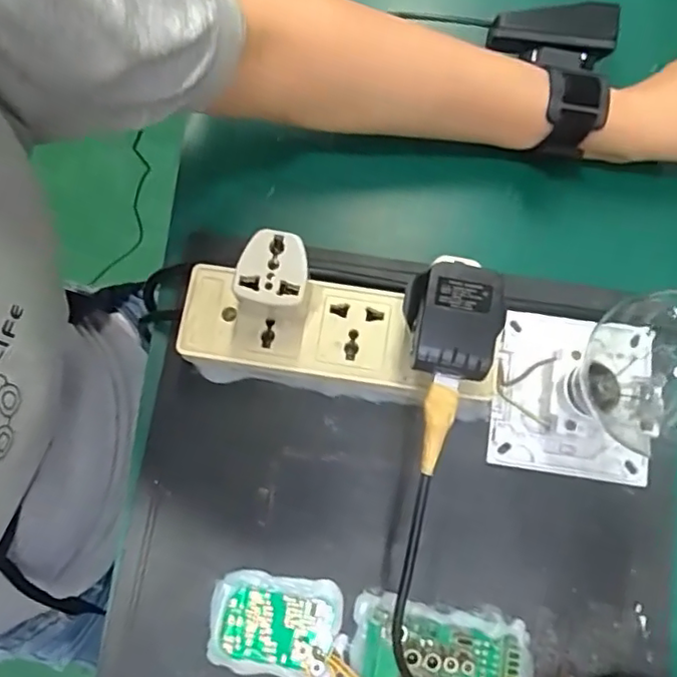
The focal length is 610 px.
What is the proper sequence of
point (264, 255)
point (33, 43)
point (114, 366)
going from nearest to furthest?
point (33, 43)
point (264, 255)
point (114, 366)

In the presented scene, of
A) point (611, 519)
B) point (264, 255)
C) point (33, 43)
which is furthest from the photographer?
point (611, 519)

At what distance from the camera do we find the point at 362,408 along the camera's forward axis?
0.34 meters

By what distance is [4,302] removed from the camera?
285mm

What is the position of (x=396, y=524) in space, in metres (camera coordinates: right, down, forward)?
(0.032, 0.102, 0.333)

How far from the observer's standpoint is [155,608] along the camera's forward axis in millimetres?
321

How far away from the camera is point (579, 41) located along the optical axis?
0.34m

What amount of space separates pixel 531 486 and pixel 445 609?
8.0cm

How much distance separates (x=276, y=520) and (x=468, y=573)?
0.354 feet

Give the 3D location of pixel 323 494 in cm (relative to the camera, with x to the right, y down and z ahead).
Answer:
(-0.8, 8.6, 33.4)

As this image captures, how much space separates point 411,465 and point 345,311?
0.307 ft

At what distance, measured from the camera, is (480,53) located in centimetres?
32.4

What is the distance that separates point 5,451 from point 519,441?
26.6 cm

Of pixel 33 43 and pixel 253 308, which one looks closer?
pixel 33 43

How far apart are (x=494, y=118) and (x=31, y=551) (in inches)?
15.24

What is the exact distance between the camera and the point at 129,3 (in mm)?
245

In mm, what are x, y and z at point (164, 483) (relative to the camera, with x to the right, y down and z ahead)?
(-96, 81, 336)

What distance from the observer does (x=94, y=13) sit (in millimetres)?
233

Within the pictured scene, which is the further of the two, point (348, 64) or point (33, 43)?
point (348, 64)

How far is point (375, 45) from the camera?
0.31m

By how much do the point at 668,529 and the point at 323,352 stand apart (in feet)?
0.69

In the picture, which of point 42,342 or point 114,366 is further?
point 114,366

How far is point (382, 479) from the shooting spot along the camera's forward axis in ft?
1.10
